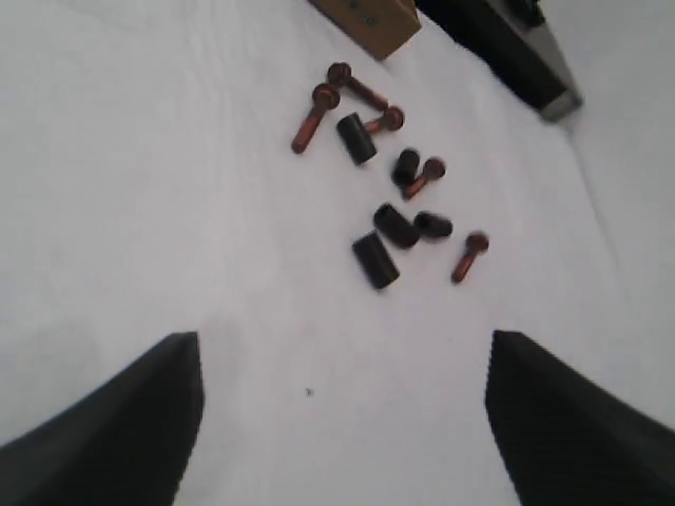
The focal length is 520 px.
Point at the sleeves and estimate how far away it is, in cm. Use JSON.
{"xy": [358, 140], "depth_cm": 38.3}
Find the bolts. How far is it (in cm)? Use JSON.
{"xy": [308, 125], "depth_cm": 35.0}
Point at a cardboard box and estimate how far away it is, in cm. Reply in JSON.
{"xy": [371, 19], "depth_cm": 45.6}
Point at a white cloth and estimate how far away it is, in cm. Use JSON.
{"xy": [128, 211], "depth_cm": 22.8}
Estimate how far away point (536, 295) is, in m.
0.53
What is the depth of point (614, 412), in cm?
8.2
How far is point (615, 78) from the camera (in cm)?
93.1
